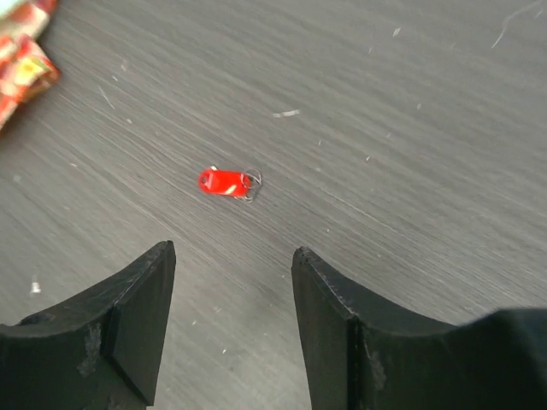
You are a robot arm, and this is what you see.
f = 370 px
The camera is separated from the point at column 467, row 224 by 301mm.
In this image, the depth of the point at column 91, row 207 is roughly 348mm.
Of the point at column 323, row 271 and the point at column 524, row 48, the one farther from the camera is the point at column 524, row 48.
